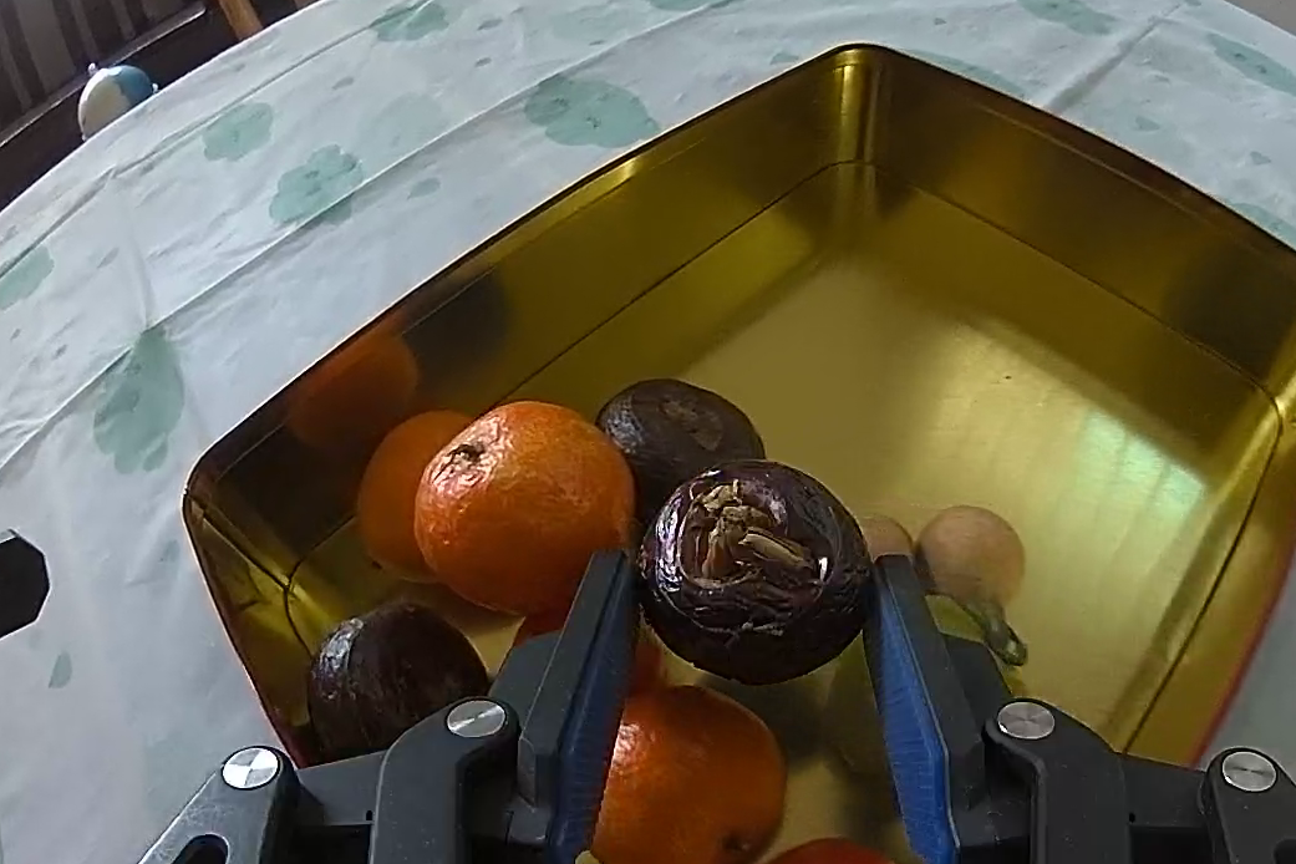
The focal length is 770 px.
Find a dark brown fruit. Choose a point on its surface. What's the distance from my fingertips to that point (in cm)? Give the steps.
Where the fingertips would meet: pixel (751, 586), depth ≈ 12.9 cm
Dark brown fruit: pixel (753, 562), depth ≈ 10.9 cm
Forward = object depth − fingertip depth = 10.9 − 12.9 = -2.0 cm
Right of the fingertips ≈ 0.0 cm
Down from the fingertips ≈ -0.9 cm
Distance = √(forward² + right² + down²) = √((-2.0)² + 0.0² + (-0.9)²) = 2.2 cm
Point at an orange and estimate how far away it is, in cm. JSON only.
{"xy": [525, 494], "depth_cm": 12.4}
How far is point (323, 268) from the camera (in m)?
0.244
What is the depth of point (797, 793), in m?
0.137
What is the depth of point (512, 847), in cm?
6.4
